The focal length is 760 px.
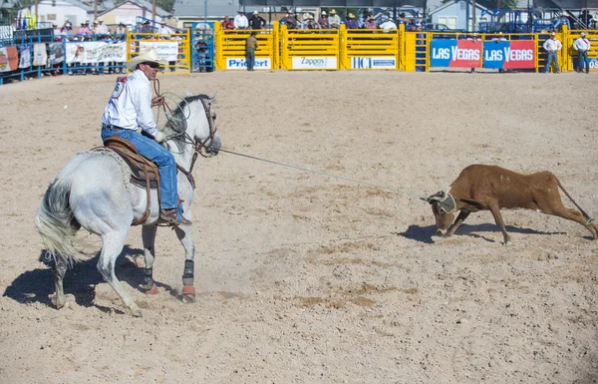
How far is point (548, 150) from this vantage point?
48.4 feet

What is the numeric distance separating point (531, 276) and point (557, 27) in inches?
891

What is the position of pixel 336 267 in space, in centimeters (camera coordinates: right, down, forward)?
(44, 88, 891)

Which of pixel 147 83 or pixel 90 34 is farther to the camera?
pixel 90 34

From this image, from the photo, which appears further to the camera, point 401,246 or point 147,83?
point 401,246

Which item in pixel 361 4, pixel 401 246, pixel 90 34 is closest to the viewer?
pixel 401 246

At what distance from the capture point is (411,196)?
12.1 meters

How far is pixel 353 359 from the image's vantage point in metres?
6.34

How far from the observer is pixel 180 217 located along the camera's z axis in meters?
8.00

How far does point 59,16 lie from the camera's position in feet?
260

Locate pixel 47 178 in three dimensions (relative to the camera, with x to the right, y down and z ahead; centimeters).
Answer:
(-425, -24, 1291)

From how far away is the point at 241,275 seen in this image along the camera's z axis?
8.84m

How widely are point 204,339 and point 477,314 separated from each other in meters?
2.57

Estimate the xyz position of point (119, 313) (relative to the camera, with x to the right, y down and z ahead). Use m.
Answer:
(-1.78, 1.20, 7.56)

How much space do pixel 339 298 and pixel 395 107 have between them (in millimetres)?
10876

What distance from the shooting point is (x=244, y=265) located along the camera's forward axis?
362 inches

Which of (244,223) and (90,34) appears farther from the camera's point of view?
(90,34)

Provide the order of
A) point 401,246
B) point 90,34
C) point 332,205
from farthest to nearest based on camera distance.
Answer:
point 90,34 > point 332,205 > point 401,246

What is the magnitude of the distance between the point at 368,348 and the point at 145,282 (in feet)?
9.76

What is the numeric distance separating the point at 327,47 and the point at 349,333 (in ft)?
64.8

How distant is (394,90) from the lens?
1997cm

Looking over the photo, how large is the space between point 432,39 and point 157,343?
21.5 meters

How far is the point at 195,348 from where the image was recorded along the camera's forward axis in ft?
21.7
